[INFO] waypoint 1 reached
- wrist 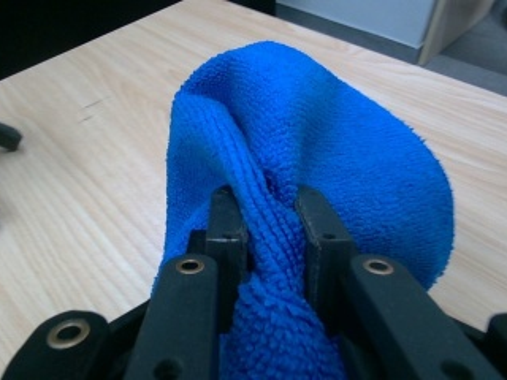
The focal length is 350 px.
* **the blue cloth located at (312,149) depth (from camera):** 12.0 cm
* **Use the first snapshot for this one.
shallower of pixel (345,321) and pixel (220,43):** Pixel (345,321)
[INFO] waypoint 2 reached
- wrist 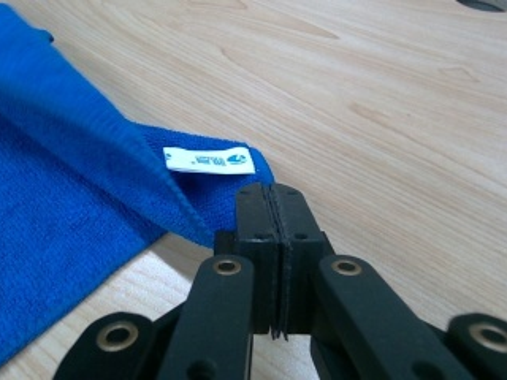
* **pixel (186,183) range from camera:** 15.0 cm
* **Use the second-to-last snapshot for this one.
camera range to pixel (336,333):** 7.9 cm
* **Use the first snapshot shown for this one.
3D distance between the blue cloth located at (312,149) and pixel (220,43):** 38.1 cm
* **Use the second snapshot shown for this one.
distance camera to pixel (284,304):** 8.0 cm
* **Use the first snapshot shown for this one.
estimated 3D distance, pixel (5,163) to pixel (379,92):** 38.1 cm
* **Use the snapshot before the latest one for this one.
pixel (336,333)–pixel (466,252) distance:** 20.4 cm
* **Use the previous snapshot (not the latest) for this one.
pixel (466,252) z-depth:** 23.9 cm
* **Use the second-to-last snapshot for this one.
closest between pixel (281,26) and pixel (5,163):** Pixel (5,163)
